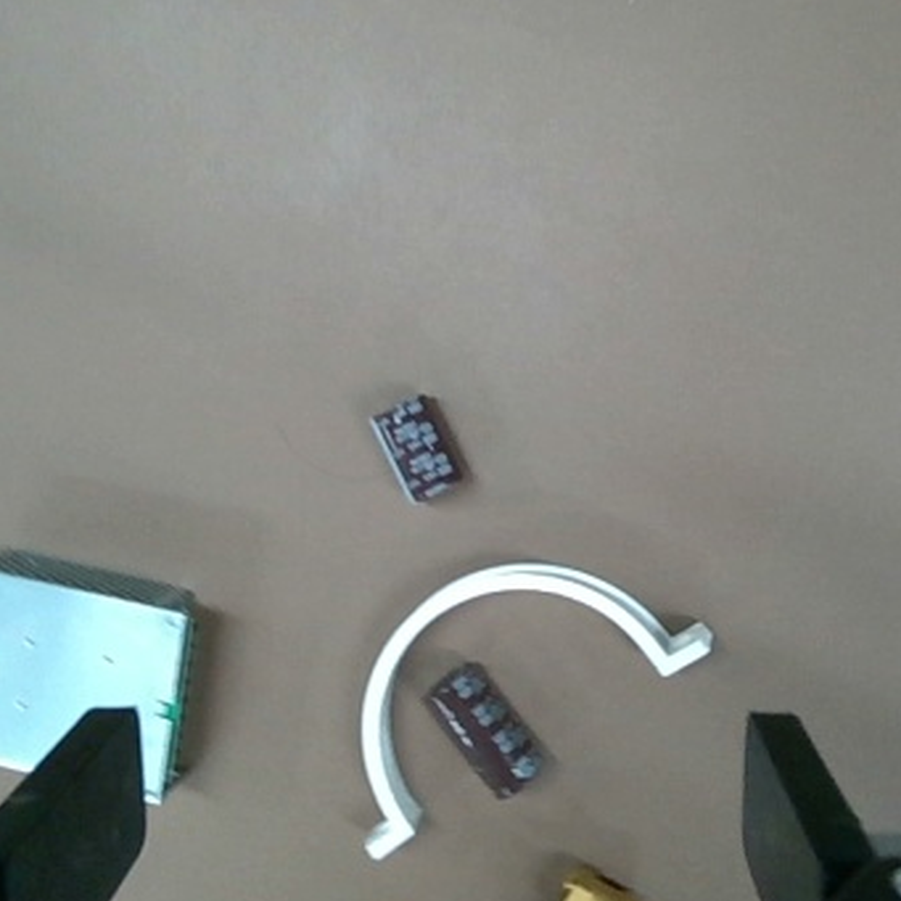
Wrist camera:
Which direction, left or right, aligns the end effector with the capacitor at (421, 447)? left
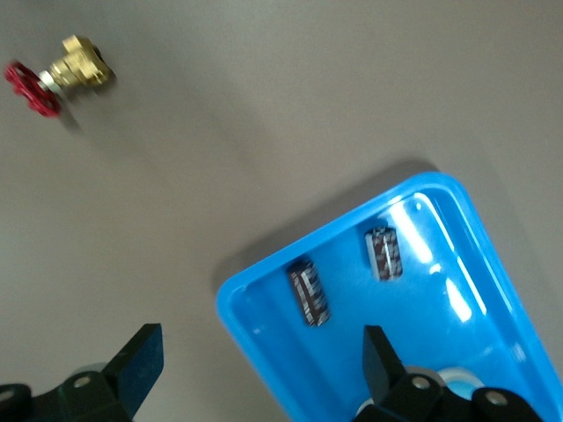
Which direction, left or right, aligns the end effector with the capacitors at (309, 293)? right
